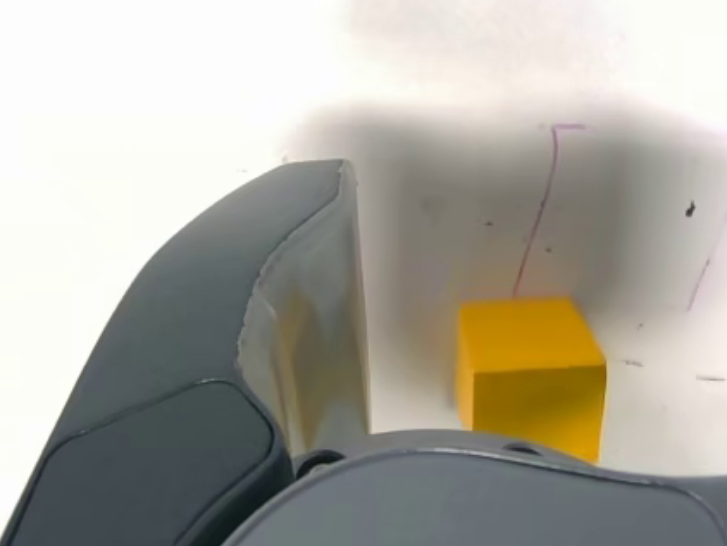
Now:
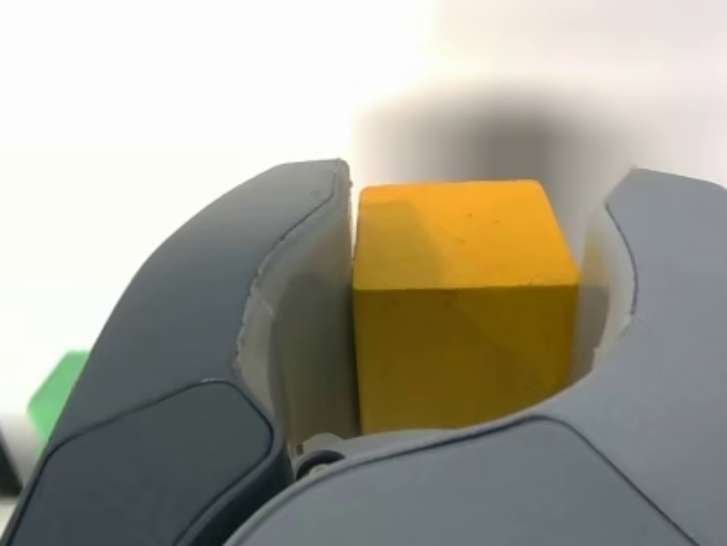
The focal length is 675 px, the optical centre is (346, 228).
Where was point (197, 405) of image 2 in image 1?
on the gripper
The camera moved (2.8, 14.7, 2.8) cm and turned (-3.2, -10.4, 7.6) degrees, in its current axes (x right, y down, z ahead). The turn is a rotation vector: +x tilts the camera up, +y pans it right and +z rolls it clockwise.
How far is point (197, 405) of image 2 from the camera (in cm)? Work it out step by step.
Match in image 1: it moves with the camera, so can't triangulate
Depth by eye ≈ 7.2 cm
